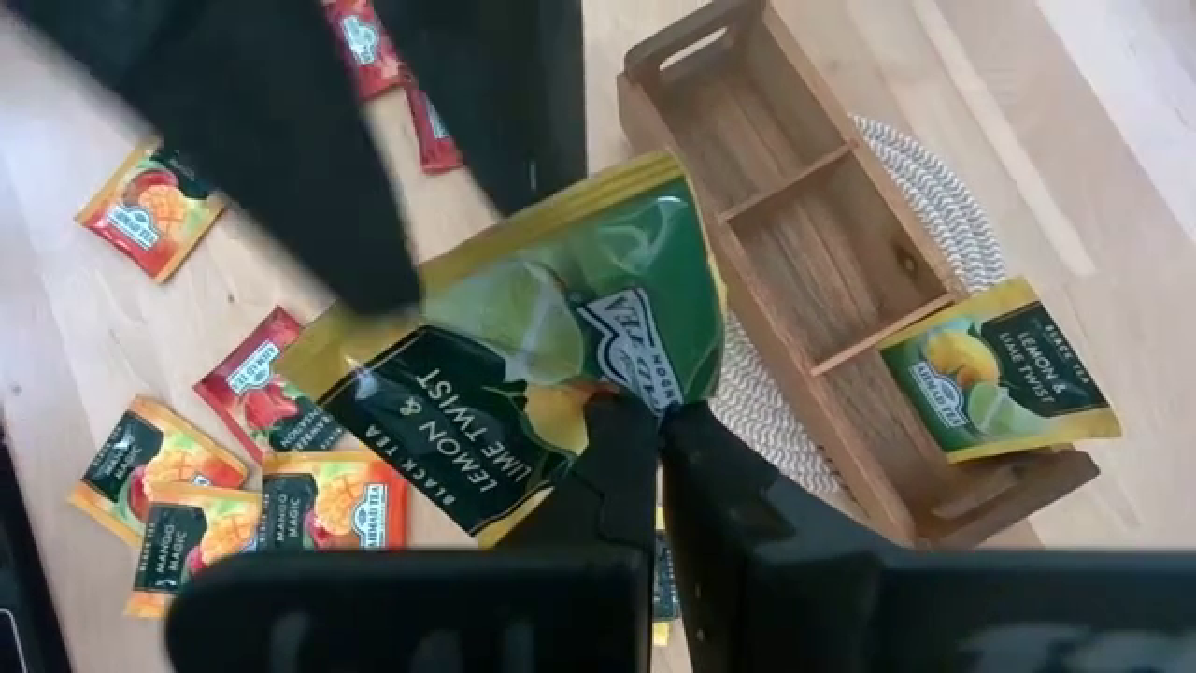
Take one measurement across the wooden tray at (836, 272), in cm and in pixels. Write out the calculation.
Actual span ≈ 8.6 cm
Endpoints: (754, 339), (919, 223)
Apparent span = √((919 - 754)² + (339 - 223)²) = 202 px
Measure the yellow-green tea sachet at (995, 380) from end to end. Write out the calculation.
Actual span ≈ 6.6 cm
Endpoints: (950, 308), (1037, 448)
Apparent span = √((1037 - 950)² + (448 - 308)²) = 165 px
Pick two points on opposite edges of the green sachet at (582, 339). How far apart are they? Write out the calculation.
Actual span ≈ 6.9 cm
Endpoints: (370, 447), (715, 272)
Apparent span = √((715 - 370)² + (447 - 272)²) = 387 px
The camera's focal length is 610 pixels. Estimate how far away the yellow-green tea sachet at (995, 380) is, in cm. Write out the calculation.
Distance = focal length × actual span / apparent span = 610 × 6.6 / 165 = 24.4 cm
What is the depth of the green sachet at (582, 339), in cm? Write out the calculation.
Distance = focal length × actual span / apparent span = 610 × 6.9 / 387 = 10.9 cm
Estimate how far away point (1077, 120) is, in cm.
31.7
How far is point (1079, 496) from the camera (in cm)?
29.2
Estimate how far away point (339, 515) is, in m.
0.31
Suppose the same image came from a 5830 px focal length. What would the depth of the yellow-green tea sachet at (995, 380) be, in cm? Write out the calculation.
Distance = focal length × actual span / apparent span = 5830 × 6.6 / 165 = 233.2 cm
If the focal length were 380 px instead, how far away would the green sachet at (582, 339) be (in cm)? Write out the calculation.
Distance = focal length × actual span / apparent span = 380 × 6.9 / 387 = 6.8 cm
